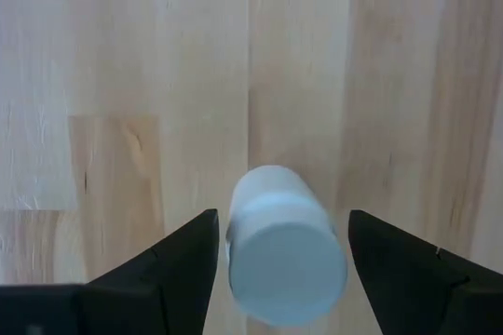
Q: In this image, is the upright pill bottle at [285, 244] less than 1 centimetre from the tips of the fingers?
A: no
